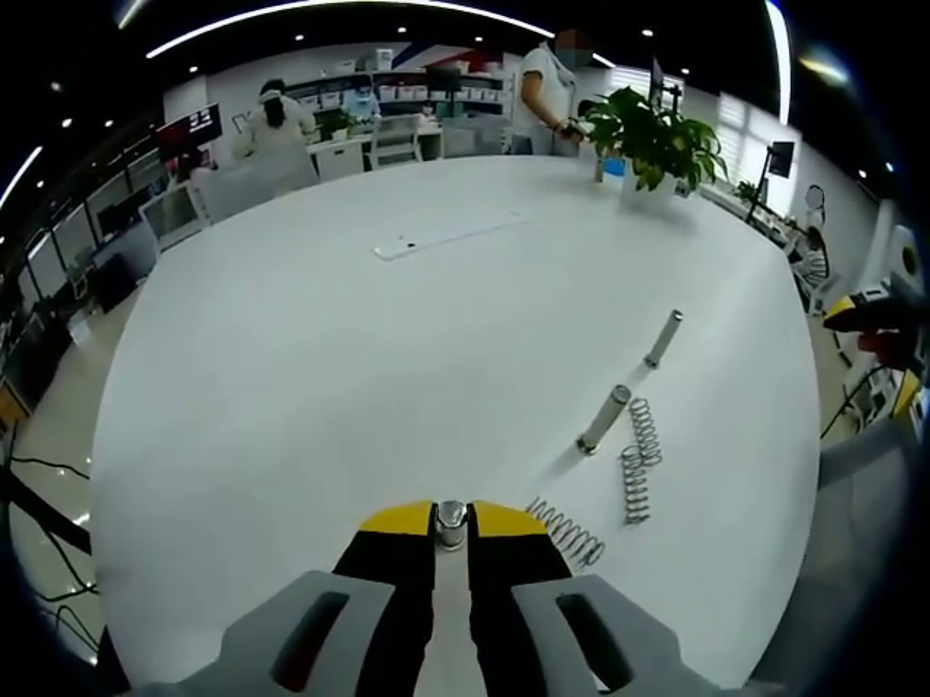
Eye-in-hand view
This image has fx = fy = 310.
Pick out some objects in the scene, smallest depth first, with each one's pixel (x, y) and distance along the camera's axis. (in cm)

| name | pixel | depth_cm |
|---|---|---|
| metal coil spring | [574, 543] | 14.5 |
| metal coil spring | [645, 433] | 19.2 |
| white office chair | [334, 163] | 209.6 |
| white office chair | [395, 138] | 223.1 |

